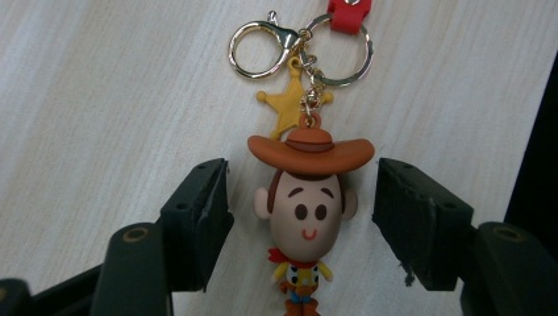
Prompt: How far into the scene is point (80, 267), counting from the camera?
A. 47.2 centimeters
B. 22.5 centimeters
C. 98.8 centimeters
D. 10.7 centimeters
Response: D

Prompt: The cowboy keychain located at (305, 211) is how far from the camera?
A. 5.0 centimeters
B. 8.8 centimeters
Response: B

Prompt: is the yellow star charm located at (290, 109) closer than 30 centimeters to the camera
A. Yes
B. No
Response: A

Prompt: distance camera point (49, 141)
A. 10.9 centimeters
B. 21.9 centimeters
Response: A

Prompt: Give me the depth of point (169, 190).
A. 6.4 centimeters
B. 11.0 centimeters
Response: B

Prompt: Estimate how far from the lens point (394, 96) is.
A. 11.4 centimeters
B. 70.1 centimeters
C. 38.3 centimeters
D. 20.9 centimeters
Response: A

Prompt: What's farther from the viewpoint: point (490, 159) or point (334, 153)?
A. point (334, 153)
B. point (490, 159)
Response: B

